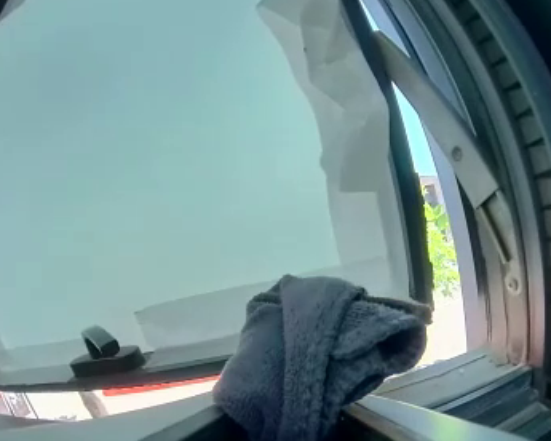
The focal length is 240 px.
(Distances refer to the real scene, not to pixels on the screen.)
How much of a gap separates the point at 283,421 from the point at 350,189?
0.174 meters

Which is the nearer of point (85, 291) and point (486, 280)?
point (486, 280)

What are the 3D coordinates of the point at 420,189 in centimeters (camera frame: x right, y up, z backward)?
(14.0, 3.5, -21.5)

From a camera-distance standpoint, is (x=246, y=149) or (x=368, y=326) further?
(x=246, y=149)

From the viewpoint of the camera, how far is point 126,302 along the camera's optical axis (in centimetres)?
27.4

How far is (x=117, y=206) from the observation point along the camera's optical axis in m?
0.277

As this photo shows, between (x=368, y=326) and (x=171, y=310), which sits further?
(x=171, y=310)

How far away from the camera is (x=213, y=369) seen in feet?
0.733

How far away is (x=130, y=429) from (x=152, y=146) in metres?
0.290

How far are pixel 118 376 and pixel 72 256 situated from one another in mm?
171

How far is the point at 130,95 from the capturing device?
282 millimetres

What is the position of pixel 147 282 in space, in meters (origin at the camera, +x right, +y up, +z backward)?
(-0.158, -0.069, -0.272)

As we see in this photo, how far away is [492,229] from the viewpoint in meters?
0.128

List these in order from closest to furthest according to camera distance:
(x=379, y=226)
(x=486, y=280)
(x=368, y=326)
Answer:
(x=368, y=326)
(x=486, y=280)
(x=379, y=226)

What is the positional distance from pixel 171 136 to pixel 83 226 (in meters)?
0.163

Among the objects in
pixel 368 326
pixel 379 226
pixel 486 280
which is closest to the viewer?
pixel 368 326

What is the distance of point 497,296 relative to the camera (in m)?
0.148

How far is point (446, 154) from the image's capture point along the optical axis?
0.161 metres

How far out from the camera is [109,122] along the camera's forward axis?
0.282 meters

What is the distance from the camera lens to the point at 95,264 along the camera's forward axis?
0.276m

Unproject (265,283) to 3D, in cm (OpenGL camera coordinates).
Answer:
(-1.2, -7.1, -26.6)

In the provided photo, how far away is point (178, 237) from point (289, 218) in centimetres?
12.9

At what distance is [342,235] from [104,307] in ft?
1.047
